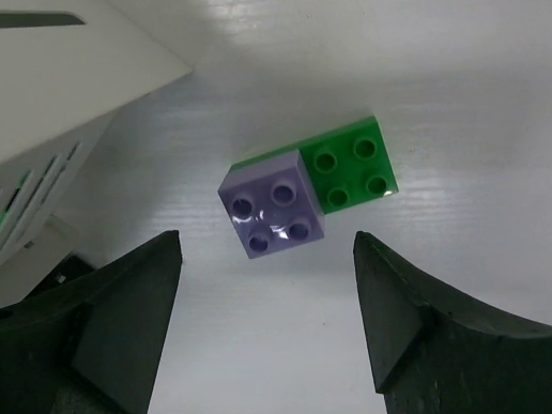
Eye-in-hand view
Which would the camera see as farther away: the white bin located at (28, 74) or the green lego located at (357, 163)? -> The green lego.
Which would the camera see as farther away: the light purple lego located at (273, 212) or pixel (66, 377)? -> The light purple lego located at (273, 212).
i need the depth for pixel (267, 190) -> 0.150 metres.
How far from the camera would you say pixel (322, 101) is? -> 0.165 metres.
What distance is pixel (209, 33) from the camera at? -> 0.157 metres.
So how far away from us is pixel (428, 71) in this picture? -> 0.156 metres.
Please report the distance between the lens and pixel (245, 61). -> 0.161 metres.
